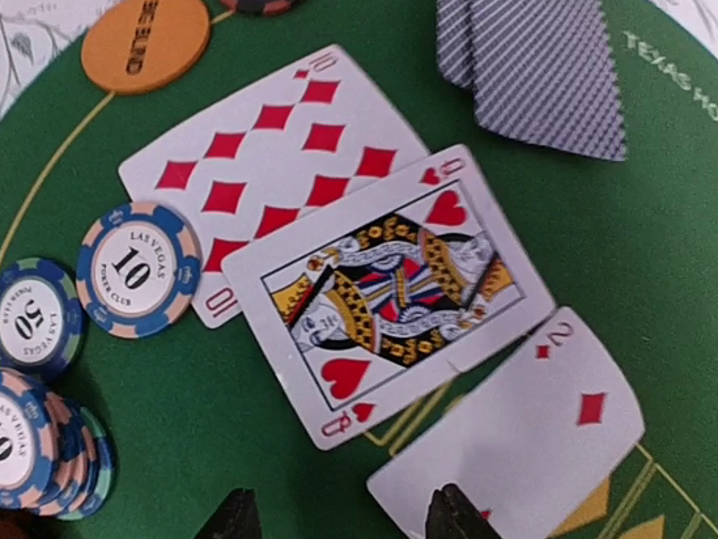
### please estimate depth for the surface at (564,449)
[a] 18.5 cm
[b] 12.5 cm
b

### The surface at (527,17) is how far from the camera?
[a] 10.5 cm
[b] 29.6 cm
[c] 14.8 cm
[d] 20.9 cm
c

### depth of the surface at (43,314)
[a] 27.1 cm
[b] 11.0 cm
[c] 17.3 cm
b

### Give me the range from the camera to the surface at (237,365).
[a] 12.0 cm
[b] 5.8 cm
a

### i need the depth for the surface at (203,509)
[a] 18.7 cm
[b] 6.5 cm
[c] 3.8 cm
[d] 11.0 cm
d

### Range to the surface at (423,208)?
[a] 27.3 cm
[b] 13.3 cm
b

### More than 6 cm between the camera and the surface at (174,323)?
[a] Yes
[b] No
a

